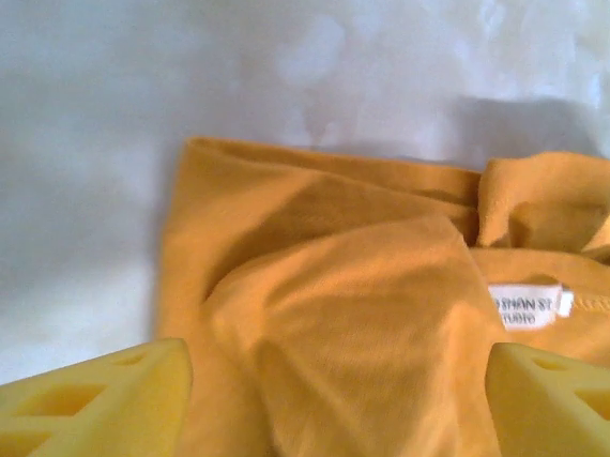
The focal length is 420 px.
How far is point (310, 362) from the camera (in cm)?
12.1
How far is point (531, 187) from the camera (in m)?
0.17
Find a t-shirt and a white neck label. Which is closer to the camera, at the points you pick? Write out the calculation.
T-shirt: pixel (353, 313), depth ~ 12.3 cm
White neck label: pixel (527, 305), depth ~ 15.8 cm
Compare the depths: 12.3 < 15.8
Answer: t-shirt
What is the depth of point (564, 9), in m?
0.19
